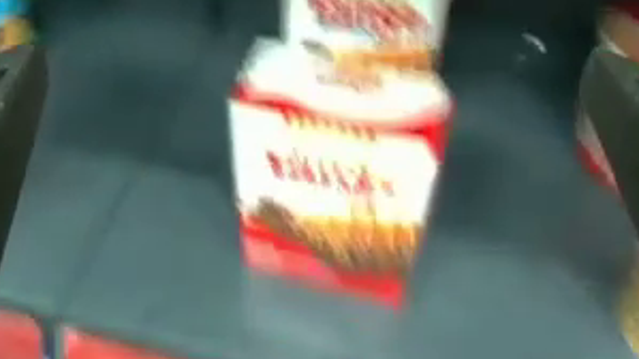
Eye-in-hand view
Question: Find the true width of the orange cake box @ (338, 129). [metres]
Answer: 0.103m

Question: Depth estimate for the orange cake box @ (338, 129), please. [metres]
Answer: 0.335m

